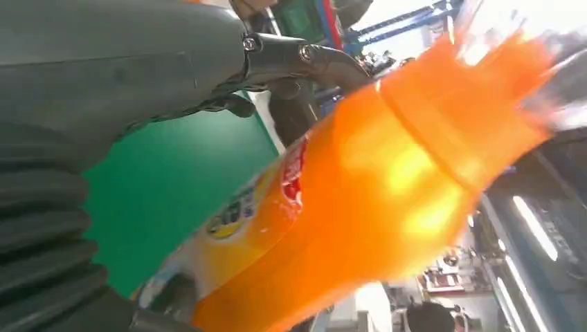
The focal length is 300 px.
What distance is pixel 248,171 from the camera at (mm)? 694 mm
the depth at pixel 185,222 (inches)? 18.5 in
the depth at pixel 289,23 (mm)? 1954 mm
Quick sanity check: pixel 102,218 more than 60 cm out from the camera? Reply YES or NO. NO
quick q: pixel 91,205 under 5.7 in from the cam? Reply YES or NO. NO
